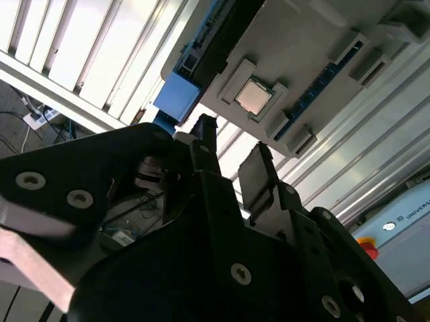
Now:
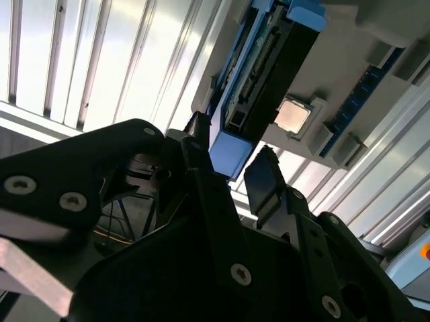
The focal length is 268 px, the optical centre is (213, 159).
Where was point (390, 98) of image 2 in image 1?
[344, 97]
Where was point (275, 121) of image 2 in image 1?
[238, 100]
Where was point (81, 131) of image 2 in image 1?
[47, 78]
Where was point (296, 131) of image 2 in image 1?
[256, 113]
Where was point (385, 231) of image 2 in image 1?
hidden
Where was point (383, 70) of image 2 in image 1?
[339, 67]
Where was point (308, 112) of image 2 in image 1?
[269, 96]
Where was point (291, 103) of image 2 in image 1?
[255, 85]
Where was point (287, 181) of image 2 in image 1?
hidden
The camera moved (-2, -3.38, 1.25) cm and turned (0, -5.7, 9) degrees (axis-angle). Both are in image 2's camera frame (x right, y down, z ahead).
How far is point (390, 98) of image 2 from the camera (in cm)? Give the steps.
In image 1: (344, 97)
Lens distortion: small
With the camera's turn undone = (344, 97) rotated by (0, 5.7, -9) degrees = (366, 71)
Parallax in y = 71 - 98 = -27 px
Pixels from centre = 71 - 159 = -88 px
Depth = (focal length × move down - pixels from centre × move ahead) / parallax = (268 × (-3.38) - (-88) × 1.25) / (-27) = (-905.84 - (-110)) / (-27) = -795.84 / (-27) = 29.5 cm
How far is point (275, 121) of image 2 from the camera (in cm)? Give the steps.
In image 1: (238, 100)
Lens distortion: small
With the camera's turn undone = (238, 100) rotated by (0, 5.7, -9) degrees = (255, 94)
Parallax in y = 94 - 121 = -27 px
Pixels from centre = 94 - 159 = -65 px
Depth = (focal length × move down - pixels from centre × move ahead) / parallax = (268 × (-3.38) - (-65) × 1.25) / (-27) = (-905.84 - (-81.25)) / (-27) = -824.59 / (-27) = 30.5 cm
